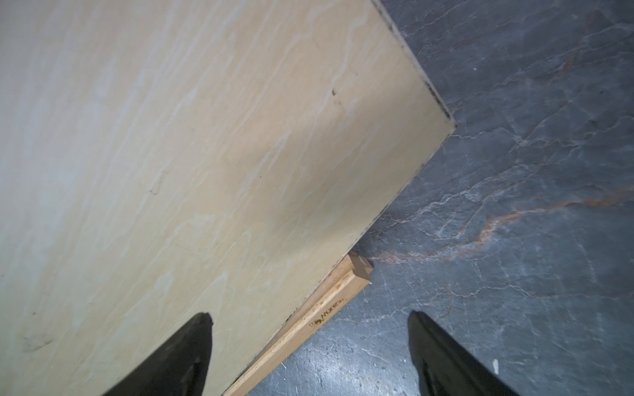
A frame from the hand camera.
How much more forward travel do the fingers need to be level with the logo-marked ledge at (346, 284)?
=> 5.8 cm ahead.
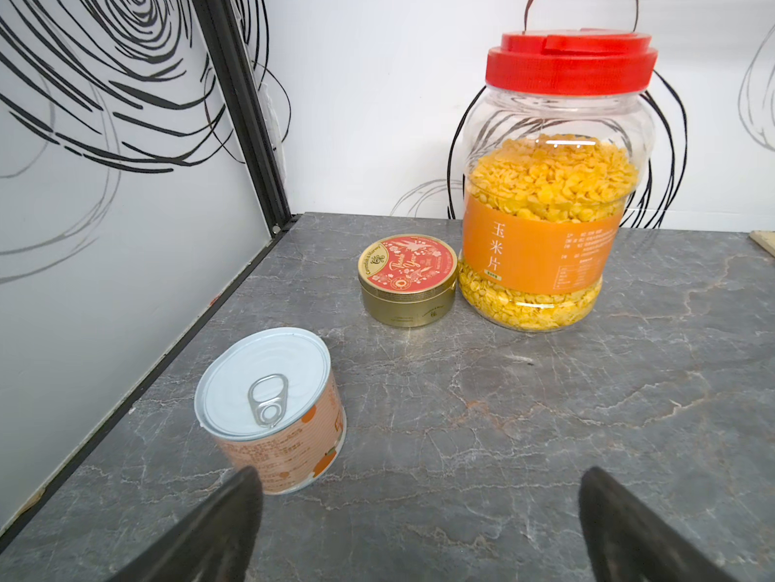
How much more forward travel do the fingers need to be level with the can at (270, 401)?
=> 7.6 cm ahead.
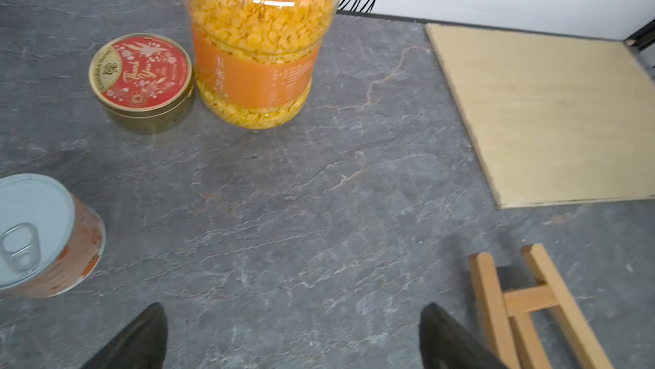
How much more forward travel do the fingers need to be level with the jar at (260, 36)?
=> 18.0 cm ahead.
